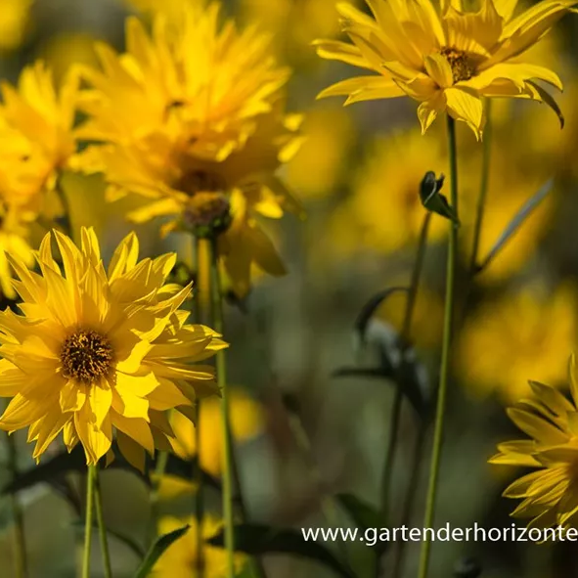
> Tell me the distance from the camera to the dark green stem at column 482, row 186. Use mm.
463
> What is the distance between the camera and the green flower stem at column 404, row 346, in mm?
475
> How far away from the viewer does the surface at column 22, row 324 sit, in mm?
383
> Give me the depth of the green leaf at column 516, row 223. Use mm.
446
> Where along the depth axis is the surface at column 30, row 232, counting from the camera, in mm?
493
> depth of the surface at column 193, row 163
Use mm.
469
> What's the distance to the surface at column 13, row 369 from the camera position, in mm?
384
